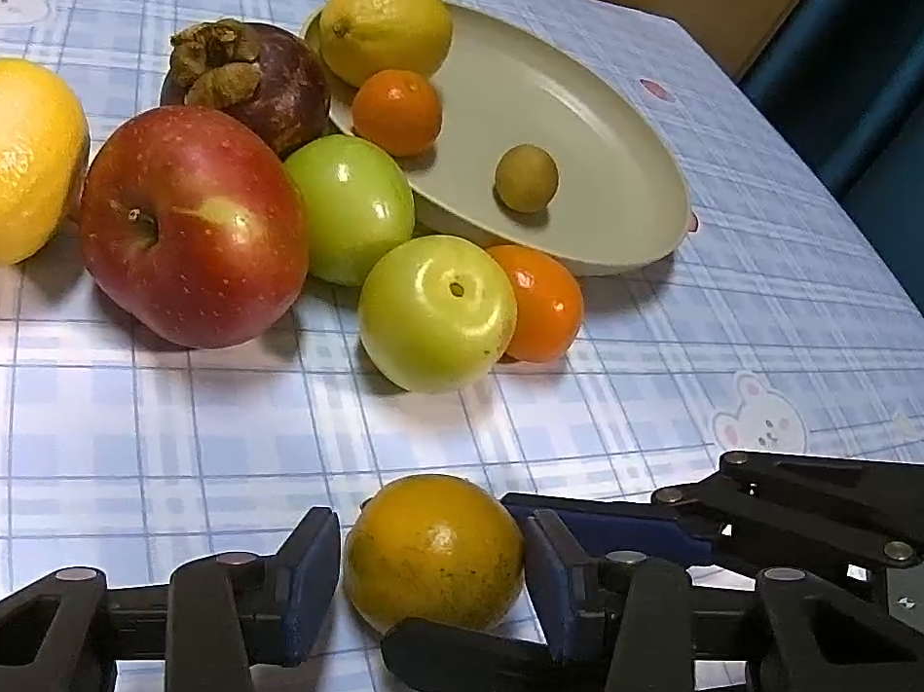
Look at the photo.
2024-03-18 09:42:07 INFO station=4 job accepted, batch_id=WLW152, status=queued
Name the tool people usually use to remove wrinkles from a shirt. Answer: an iron
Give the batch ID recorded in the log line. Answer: WLW152
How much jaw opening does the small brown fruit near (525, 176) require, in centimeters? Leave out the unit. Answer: 2.6
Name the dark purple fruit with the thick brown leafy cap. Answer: a mangosteen
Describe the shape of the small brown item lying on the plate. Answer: round, like a ball
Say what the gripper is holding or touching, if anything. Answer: The gripper has a yellow-orange citrus fruit between its fingers.
